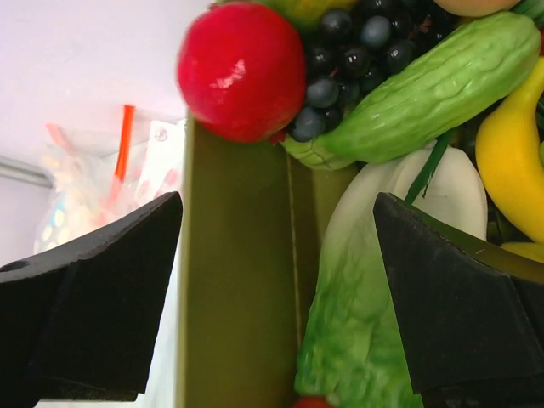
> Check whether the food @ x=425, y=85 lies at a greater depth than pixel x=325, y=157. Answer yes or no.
No
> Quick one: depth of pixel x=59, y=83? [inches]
12.5 in
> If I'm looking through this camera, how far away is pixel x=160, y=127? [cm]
38.3 cm
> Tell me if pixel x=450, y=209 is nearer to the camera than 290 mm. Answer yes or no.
Yes
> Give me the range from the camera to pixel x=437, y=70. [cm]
17.1 cm
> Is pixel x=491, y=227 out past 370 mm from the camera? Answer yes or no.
No
